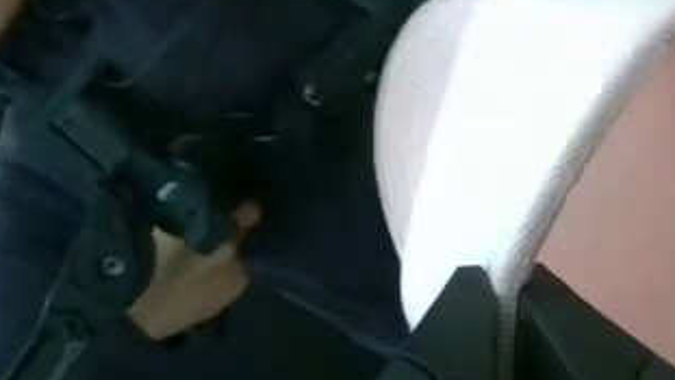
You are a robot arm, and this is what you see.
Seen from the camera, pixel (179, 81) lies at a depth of 28 in.
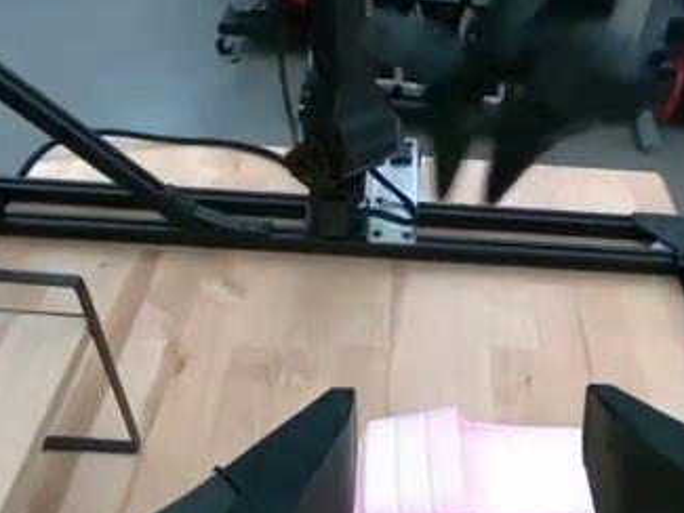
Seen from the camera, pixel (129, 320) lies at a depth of 26 in.
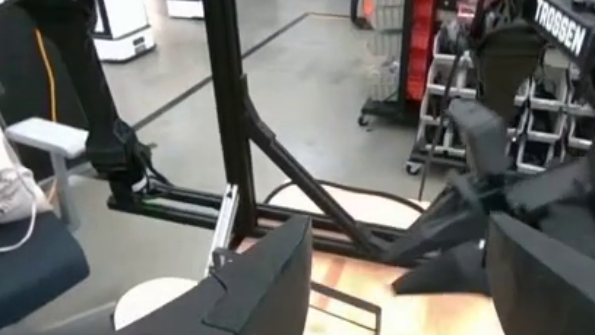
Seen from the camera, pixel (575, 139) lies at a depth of 84 in.
